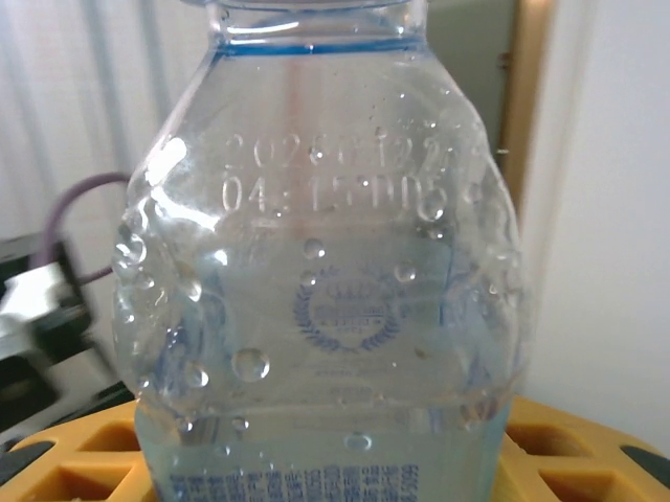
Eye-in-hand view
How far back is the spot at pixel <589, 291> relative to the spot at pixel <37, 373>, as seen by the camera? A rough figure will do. 20in.
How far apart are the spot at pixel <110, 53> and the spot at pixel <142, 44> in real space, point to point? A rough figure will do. 2in.
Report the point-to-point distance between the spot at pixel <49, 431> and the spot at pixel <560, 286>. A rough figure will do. 31in.
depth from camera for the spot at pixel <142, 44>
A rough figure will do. 24in.
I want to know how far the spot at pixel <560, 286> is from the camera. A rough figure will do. 28in.
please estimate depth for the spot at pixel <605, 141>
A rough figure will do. 24in.
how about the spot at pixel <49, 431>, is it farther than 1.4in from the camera Yes.
